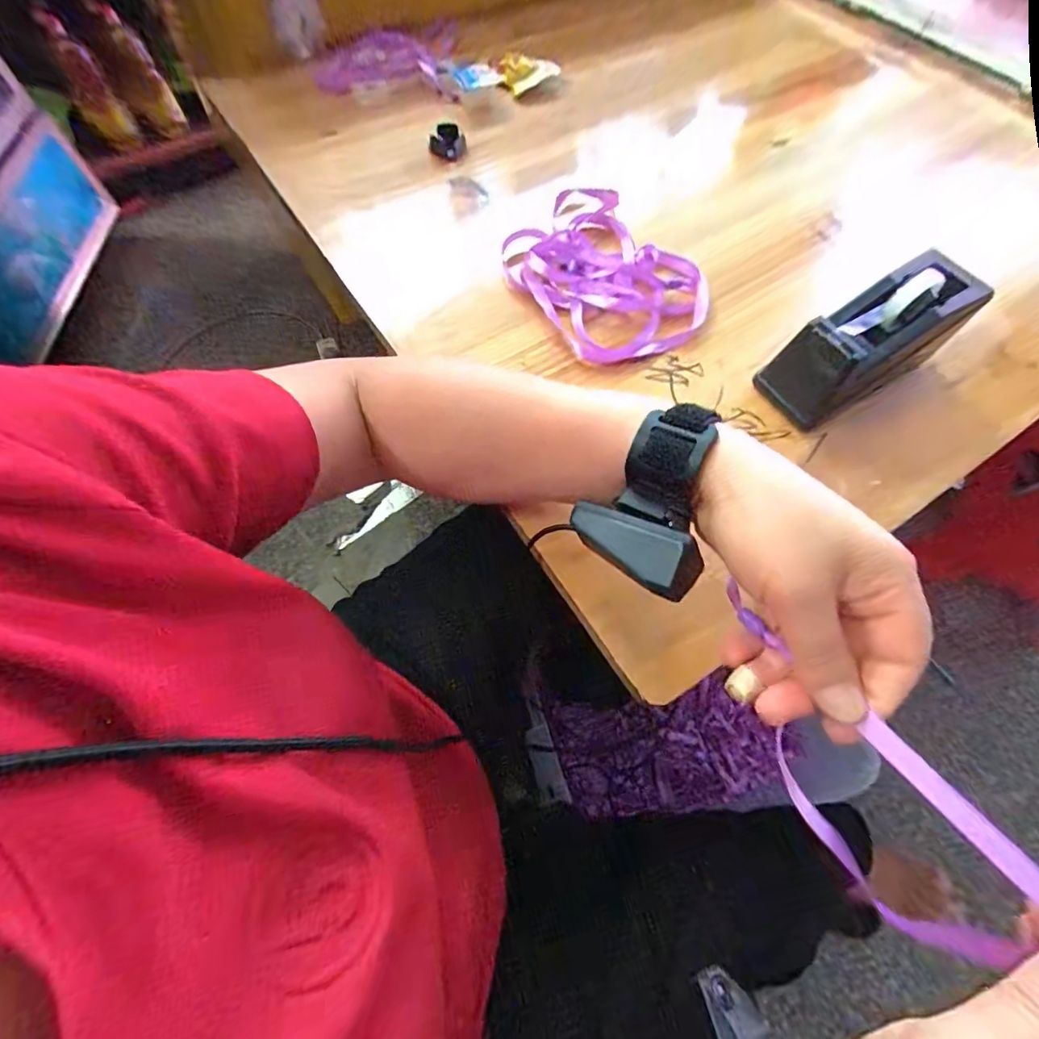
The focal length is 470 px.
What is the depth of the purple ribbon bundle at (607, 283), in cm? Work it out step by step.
Opposite edges: (557, 195), (692, 337)
Actual size: about 17.2 cm
Size in the image = sqrt((692 - 557)^2 + (337 - 195)^2) = 196 px
Distance = focal length * actual size / size in the image = 470 * 17.2 / 196 = 41.2 cm
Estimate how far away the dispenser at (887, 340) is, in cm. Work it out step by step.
Opposite edges: (769, 402), (972, 275)
Actual size: about 17.8 cm
Size in the image = sqrt((972 - 769)^2 + (402 - 275)^2) = 239 px
Distance = focal length * actual size / size in the image = 470 * 17.8 / 239 = 35.0 cm
